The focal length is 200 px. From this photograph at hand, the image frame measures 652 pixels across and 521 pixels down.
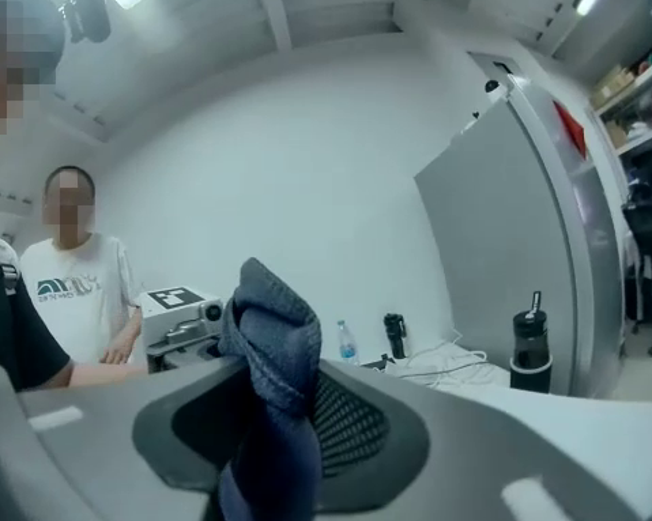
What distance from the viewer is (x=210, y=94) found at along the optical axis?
1.010m

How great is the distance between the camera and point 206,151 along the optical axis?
38.55 inches

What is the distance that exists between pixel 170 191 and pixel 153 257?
41.8cm

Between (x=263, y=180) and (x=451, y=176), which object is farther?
(x=263, y=180)

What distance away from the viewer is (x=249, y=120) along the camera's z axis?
0.989 m

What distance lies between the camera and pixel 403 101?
0.990m

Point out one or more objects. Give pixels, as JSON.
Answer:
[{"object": "white shirt", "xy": [78, 287]}]

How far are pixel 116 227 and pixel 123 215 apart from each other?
0.105m

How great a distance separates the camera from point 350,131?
38.49 inches

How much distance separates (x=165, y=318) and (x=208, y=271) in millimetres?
893

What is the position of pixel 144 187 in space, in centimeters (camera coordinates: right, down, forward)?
(-115.0, -48.8, 96.8)

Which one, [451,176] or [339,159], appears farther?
[339,159]

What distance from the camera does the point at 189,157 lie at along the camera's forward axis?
97.8 cm

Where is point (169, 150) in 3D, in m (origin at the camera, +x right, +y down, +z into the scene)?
(-0.979, -0.726, 0.984)

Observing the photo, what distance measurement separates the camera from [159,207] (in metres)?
0.958

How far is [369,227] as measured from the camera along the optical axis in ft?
3.098

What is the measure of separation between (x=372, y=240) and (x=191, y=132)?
126.6 cm
